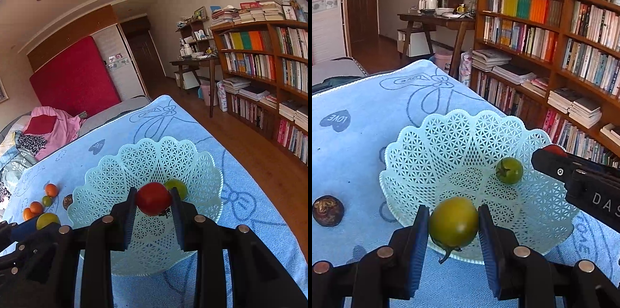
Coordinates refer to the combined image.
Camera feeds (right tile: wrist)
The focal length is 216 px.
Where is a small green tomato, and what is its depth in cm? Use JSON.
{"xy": [510, 170], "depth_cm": 25.2}
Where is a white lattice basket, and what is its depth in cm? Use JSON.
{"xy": [455, 121], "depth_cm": 29.7}
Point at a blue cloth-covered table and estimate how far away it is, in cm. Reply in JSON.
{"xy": [333, 149], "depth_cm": 30.4}
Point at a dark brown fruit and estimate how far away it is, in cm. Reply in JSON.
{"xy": [328, 211], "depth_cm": 21.0}
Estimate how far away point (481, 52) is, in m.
1.64
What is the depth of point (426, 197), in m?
0.24
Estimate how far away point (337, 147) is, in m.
0.31
